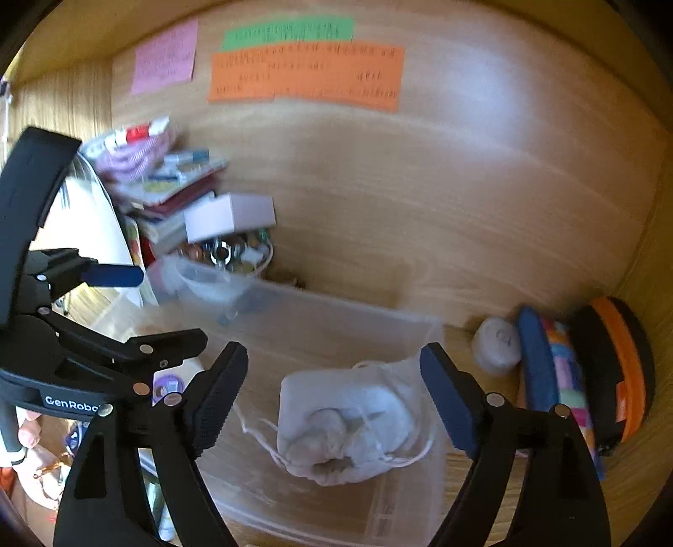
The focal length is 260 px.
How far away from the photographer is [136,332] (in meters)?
0.226

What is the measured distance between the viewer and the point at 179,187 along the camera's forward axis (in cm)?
20.3

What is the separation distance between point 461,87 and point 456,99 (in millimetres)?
13

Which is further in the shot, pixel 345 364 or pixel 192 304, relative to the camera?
pixel 192 304

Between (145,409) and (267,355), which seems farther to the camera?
(267,355)

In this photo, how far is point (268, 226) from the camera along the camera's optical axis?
0.902 feet

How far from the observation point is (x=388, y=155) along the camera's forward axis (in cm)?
21.2

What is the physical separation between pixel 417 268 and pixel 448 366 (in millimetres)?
188

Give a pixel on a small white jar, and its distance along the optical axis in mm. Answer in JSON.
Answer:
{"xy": [496, 344], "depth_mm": 234}

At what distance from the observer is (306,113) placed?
210mm

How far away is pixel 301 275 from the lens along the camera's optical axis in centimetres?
31.6

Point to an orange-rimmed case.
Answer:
(618, 366)

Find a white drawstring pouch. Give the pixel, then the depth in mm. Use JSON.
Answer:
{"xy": [348, 425], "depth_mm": 147}

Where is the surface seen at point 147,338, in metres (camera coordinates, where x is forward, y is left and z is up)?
(0.103, 0.092, -0.029)

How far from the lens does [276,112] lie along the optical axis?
0.216 m

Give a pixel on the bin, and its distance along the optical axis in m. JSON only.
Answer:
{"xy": [344, 311], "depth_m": 0.195}

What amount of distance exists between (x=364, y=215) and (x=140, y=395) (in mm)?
237

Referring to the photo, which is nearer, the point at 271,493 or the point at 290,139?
the point at 271,493

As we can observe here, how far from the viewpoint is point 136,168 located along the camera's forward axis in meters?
0.194

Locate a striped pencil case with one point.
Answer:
(551, 378)

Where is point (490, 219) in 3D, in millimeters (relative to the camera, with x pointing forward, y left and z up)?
(211, -150, 57)

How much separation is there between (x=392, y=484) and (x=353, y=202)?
252 millimetres
